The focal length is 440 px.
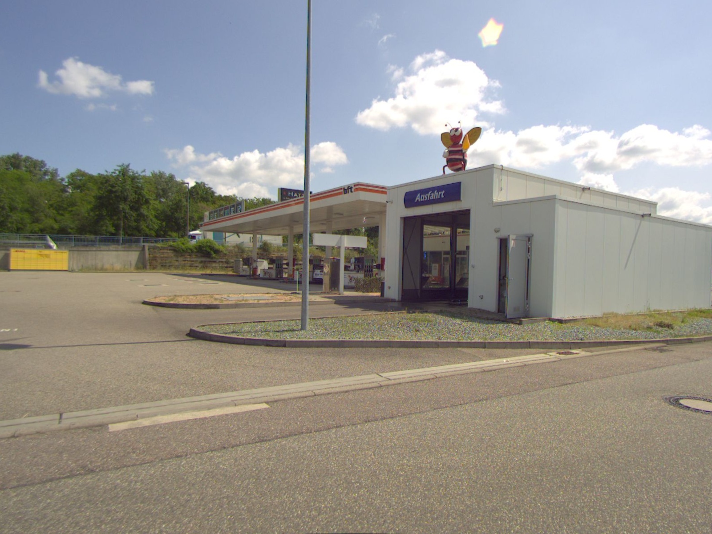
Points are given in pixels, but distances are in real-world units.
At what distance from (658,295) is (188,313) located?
16.0 meters

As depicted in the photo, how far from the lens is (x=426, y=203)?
52.5 ft

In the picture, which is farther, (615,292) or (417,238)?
(417,238)

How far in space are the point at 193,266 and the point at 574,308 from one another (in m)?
46.2

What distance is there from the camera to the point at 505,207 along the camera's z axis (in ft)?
43.3

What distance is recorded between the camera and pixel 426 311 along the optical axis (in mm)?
12275

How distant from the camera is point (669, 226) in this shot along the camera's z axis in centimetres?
1619

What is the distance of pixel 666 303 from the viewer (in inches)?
640

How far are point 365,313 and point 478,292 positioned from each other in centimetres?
475

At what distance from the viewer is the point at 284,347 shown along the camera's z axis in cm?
787

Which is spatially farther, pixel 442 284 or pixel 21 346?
pixel 442 284

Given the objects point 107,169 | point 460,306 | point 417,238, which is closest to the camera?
point 460,306

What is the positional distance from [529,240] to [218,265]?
152 feet

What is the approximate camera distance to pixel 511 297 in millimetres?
12219

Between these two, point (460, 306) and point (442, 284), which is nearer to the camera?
point (460, 306)

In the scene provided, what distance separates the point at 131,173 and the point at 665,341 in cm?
5185

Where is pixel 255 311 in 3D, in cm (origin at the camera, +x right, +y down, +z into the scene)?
(-282, 119, 1228)

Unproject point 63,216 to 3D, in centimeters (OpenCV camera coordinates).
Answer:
(-4642, -778, 6949)

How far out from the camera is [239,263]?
52.8m

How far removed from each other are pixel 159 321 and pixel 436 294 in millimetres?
12477

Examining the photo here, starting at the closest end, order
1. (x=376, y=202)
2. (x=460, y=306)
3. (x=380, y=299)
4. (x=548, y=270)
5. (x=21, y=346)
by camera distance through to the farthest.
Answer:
1. (x=21, y=346)
2. (x=548, y=270)
3. (x=460, y=306)
4. (x=380, y=299)
5. (x=376, y=202)

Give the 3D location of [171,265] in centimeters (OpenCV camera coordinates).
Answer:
(-2103, -14, 5002)

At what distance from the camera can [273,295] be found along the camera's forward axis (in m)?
15.4
